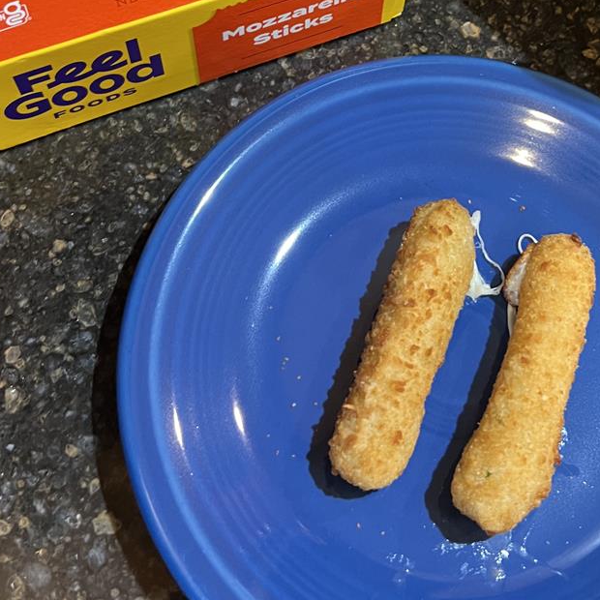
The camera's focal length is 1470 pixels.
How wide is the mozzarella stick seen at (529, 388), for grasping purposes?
around 2.0 cm
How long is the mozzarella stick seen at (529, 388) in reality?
around 8.5 cm
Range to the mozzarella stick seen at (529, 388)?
around 40.4 cm
